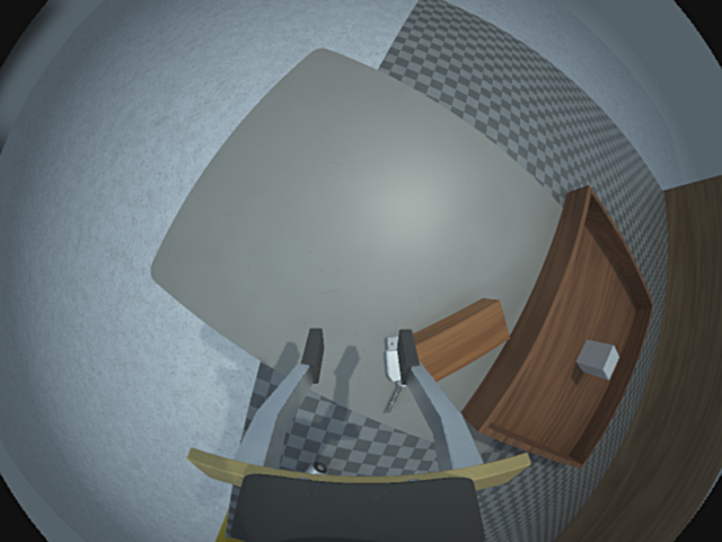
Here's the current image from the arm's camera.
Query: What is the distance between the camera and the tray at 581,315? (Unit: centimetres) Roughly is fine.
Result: ~24cm.
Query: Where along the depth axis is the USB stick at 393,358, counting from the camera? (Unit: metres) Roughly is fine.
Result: ~0.21m.
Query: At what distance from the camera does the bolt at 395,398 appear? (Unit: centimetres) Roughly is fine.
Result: ~21cm.
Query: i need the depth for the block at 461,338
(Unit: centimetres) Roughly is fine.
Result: ~20cm.
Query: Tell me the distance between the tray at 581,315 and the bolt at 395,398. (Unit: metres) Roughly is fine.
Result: ~0.26m.
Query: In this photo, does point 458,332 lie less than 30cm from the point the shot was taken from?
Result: Yes.
